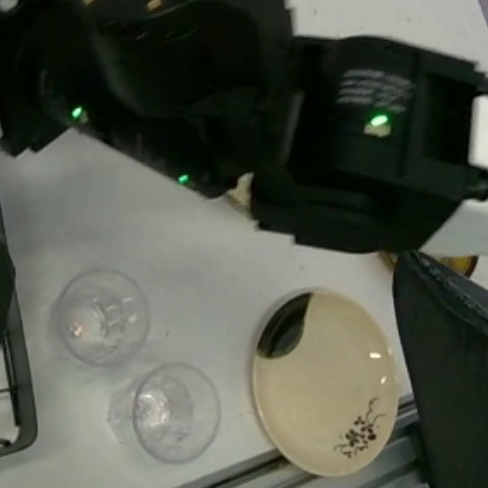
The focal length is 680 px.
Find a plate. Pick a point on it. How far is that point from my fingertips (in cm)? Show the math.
Where the fingertips would meet: at (201, 261), depth ≈ 14.9 cm
Plate: at (327, 392), depth ≈ 58.0 cm
Ahead = object depth - fingertip depth = 58.0 - 14.9 = 43.1 cm
Right of the fingertips ≈ 9.2 cm
Down from the fingertips ≈ 16.5 cm
Straight-line distance = √(ahead² + right² + down²) = √(43.1² + 9.2² + 16.5²) = 47.1 cm
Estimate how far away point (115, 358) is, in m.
0.502
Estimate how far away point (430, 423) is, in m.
0.123
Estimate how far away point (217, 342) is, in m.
0.547
